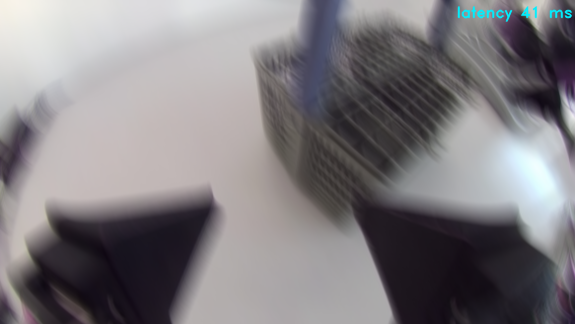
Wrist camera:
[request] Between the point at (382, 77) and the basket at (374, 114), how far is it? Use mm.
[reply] It's about 52 millimeters.
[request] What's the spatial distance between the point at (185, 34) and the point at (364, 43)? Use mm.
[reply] approx 447 millimeters
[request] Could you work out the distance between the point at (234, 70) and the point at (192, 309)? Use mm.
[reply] Close to 353 millimeters.
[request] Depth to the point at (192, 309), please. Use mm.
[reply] It's roughly 173 millimeters from the lens.
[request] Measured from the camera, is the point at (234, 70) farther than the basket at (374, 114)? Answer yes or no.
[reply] Yes.
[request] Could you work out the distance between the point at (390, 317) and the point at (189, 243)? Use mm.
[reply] Close to 211 millimeters.
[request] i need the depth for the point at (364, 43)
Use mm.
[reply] Approximately 196 millimeters.
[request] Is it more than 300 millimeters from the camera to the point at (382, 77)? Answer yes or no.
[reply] No.
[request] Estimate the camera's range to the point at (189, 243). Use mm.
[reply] I'd say 78 millimeters.
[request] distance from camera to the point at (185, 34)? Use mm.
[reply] It's 439 millimeters away.
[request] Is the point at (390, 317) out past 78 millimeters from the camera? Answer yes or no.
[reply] Yes.
